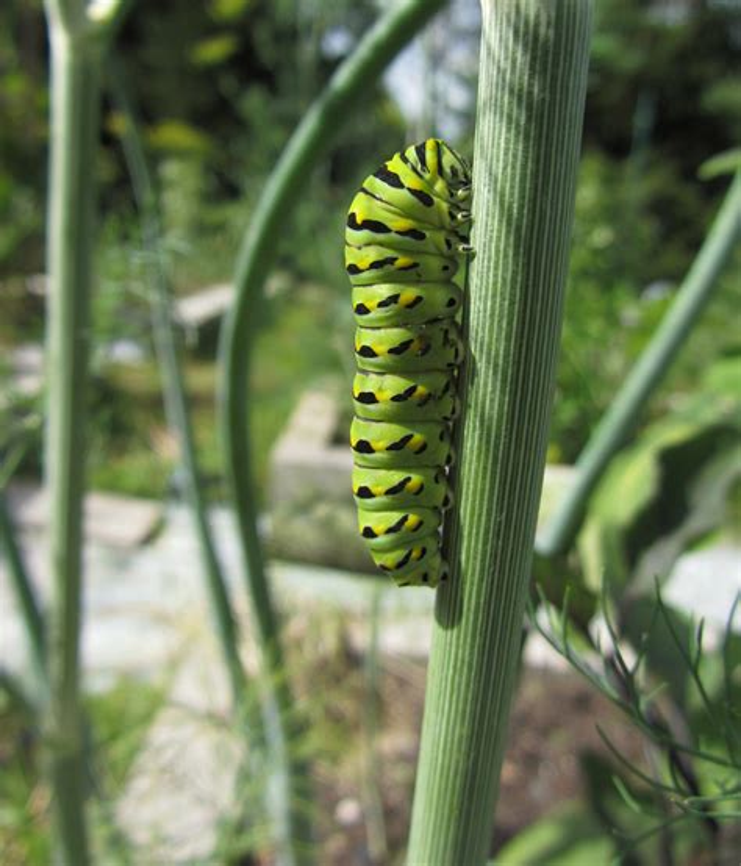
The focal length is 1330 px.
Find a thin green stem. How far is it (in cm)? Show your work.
Pixel: (71, 415)
Edge pixels: (64, 858), (71, 39)
Apparent size = sqrt((71 - 64)^2 + (858 - 39)^2) = 819 px
Physical size ≈ 14.0 cm
Distance from the camera = focal length * physical size / apparent size = 1330 * 14.0 / 819 = 22.7 cm
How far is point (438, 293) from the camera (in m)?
0.173
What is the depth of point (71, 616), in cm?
24.6
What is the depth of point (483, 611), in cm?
14.1
